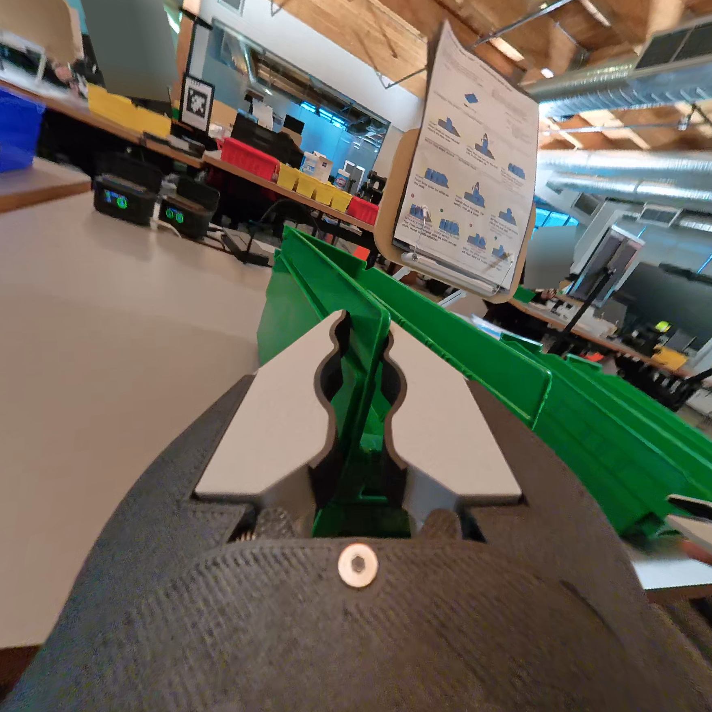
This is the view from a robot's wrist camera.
whether pixel (37,36) is farther from the viewer than pixel (148,170)
Reply YES or NO.
YES.
Pixel (462,572) — depth?
~2.0 in.
Between pixel (678,456) and pixel (228,413), which is nearer the lens?
Pixel (228,413).
What's the distance from my viewpoint to pixel (133,153)?
~58.4 in.
What distance is pixel (184,333) from the camera at?
~13.7 in.
